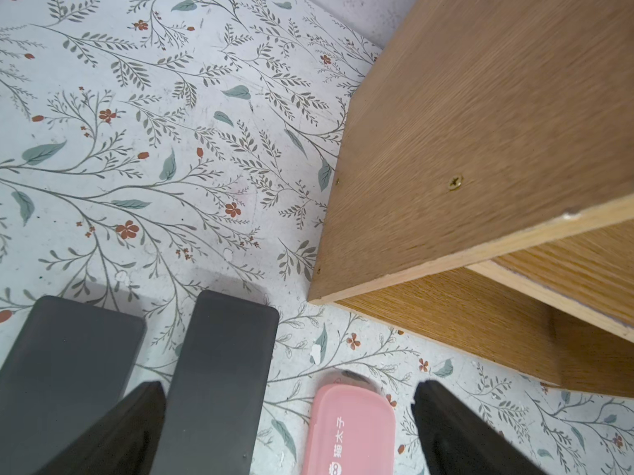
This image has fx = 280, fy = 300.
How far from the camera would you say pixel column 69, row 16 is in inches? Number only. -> 9.9
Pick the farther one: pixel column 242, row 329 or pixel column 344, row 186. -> pixel column 344, row 186
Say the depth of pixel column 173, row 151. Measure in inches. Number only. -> 9.9
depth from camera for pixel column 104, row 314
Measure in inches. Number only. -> 6.9
